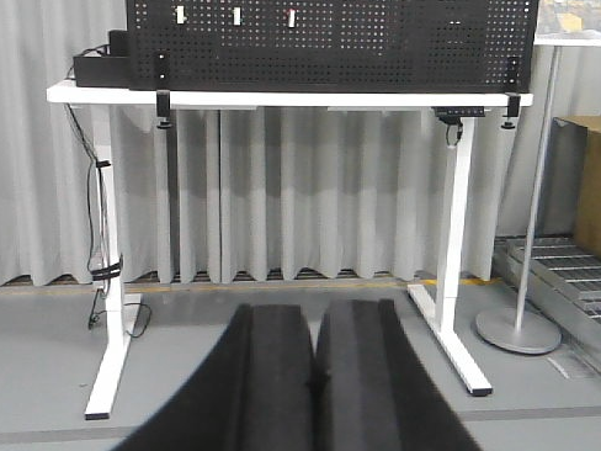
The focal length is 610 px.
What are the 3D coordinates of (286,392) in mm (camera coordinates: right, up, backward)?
(-2, -25, -93)

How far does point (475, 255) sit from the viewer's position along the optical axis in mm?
2418

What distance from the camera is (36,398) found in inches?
65.97

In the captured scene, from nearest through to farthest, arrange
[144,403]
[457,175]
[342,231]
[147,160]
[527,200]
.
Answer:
[144,403]
[457,175]
[147,160]
[342,231]
[527,200]

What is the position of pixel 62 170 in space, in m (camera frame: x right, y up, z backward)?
(-0.828, 0.192, -2.138)

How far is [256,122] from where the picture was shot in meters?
2.112

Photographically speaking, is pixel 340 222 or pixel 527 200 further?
pixel 527 200

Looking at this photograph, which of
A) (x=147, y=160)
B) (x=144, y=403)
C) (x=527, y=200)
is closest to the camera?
(x=144, y=403)

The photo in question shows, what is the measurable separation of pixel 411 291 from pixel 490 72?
1.036 m

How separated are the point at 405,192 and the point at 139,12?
1258 millimetres

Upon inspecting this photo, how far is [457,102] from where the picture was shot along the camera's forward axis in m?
1.481

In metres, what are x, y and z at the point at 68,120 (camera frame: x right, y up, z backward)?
(-0.776, 0.354, -2.046)

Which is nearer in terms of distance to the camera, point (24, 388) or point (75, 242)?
point (24, 388)

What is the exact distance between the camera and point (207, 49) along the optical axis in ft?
4.591

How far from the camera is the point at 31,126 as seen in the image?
2.076 meters

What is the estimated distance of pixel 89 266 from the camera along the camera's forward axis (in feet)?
7.372

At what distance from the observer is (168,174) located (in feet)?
7.080

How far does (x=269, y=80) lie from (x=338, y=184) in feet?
2.787

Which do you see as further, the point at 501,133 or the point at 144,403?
the point at 501,133

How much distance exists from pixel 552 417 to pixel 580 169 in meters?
1.241

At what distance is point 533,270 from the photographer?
7.179 ft

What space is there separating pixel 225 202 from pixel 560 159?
54.84 inches

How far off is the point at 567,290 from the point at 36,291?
1.845 meters
